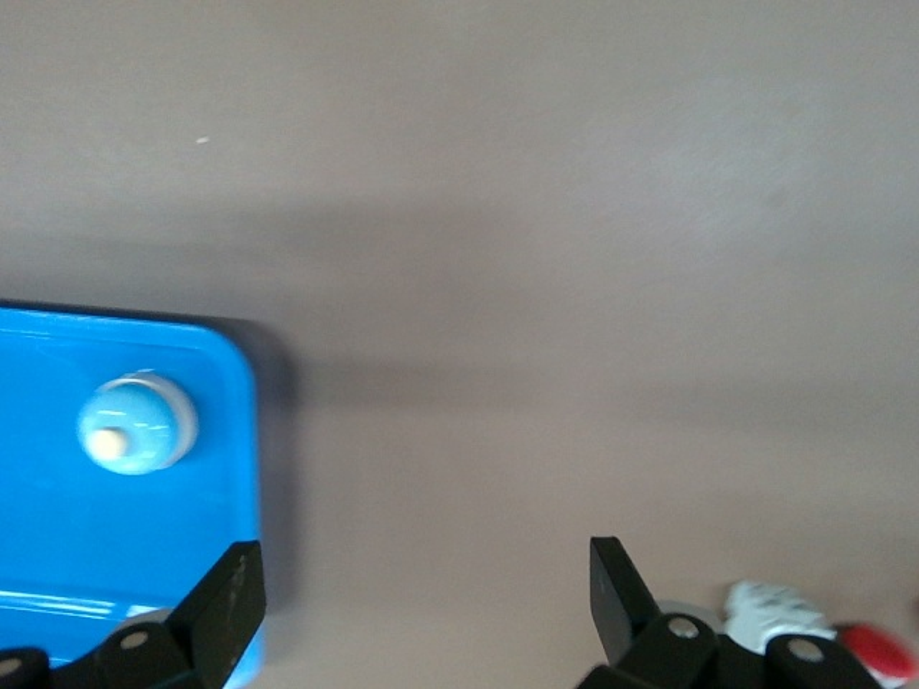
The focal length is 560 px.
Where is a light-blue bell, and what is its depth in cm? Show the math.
Pixel: (135, 425)
Endpoints: (118, 379), (157, 470)
Span in pixels = √((157 − 118)² + (470 − 379)²) = 99 px
True span ≈ 6.2 cm
Depth = focal length × true span ÷ span in pixels = 560 × 6.2 ÷ 99 = 35.1 cm
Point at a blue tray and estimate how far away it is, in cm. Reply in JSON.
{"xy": [244, 431], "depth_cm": 33.1}
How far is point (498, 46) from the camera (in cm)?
29.7
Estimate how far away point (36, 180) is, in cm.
33.5
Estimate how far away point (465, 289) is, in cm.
33.1
